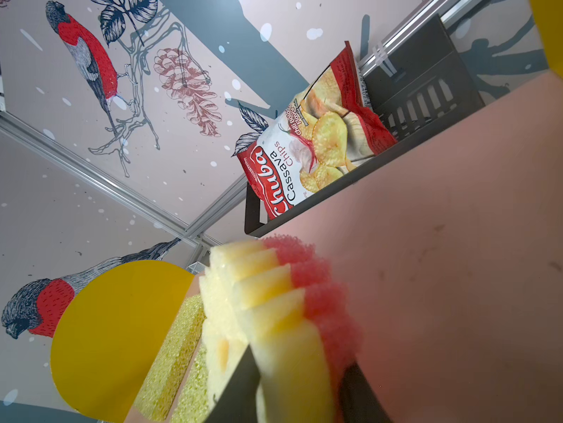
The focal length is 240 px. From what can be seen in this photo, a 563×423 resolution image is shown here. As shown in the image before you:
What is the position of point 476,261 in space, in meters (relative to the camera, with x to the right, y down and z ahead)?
(0.087, 0.021, 0.100)

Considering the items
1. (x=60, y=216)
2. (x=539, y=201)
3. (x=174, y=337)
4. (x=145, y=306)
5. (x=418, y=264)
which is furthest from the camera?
(x=60, y=216)

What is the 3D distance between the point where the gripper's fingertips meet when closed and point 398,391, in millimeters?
49

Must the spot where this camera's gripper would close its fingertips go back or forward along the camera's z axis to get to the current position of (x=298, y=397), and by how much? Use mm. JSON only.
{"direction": "back", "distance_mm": 26}

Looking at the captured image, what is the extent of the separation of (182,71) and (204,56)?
60mm

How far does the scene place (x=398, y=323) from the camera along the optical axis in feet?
0.37

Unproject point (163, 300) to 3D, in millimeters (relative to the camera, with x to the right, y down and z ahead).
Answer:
(-191, 137, 406)

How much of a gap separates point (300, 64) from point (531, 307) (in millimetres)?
404

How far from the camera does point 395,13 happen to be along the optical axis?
0.30 m

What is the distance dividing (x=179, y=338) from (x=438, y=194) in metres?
0.30

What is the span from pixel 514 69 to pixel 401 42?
0.589 feet

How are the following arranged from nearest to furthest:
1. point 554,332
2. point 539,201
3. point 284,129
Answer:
point 554,332, point 539,201, point 284,129

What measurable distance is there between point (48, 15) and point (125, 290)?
1.573 feet

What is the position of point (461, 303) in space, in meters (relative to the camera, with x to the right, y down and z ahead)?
(0.077, 0.036, 0.096)

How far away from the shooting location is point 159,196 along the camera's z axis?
0.75 metres

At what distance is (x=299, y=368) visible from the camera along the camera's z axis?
2.78 inches

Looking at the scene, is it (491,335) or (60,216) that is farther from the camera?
(60,216)

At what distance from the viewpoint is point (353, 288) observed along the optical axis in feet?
0.48

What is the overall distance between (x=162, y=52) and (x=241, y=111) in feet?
0.53

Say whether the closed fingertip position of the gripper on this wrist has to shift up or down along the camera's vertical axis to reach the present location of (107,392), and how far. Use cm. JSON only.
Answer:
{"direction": "down", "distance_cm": 17.2}

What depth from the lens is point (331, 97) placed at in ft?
0.97

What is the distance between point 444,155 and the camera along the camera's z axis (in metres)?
0.14

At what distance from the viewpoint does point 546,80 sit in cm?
11.6

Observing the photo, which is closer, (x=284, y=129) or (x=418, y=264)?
(x=418, y=264)

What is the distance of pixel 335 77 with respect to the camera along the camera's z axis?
29.3 centimetres

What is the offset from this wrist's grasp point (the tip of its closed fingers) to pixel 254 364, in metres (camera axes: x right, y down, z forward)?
(-0.014, -0.004, -0.019)

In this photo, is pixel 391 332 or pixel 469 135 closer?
pixel 391 332
